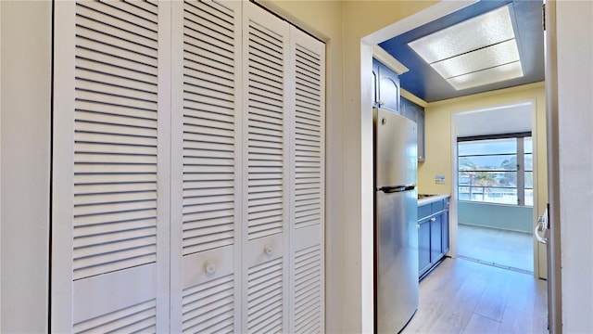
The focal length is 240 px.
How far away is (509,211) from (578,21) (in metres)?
5.92

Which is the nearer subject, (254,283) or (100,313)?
(100,313)

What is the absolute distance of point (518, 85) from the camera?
2.80 metres

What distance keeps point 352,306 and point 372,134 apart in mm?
1042

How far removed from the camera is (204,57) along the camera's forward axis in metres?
0.87

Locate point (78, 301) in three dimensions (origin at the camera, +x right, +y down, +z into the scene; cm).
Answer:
(-56, 35, 63)

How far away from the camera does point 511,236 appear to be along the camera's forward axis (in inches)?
180

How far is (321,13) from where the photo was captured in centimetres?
133

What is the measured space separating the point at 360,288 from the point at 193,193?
3.55 feet

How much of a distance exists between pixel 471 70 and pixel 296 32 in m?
2.14

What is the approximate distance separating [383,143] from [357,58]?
56cm

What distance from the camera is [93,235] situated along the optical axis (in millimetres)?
653

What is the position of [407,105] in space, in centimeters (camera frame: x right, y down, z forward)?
(145, -81, 318)

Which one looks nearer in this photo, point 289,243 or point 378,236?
point 289,243

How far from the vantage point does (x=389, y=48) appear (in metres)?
1.99

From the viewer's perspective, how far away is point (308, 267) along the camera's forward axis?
4.15ft

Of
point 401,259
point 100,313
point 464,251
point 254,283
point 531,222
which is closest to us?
point 100,313

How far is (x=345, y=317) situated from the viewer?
1435mm

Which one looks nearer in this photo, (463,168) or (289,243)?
(289,243)

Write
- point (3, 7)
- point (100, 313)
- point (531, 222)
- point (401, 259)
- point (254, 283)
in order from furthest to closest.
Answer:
1. point (531, 222)
2. point (401, 259)
3. point (254, 283)
4. point (100, 313)
5. point (3, 7)

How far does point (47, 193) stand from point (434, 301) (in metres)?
2.80

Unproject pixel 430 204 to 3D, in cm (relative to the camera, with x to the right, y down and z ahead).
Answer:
(154, 43, 279)

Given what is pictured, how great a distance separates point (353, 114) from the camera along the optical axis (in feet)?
4.64
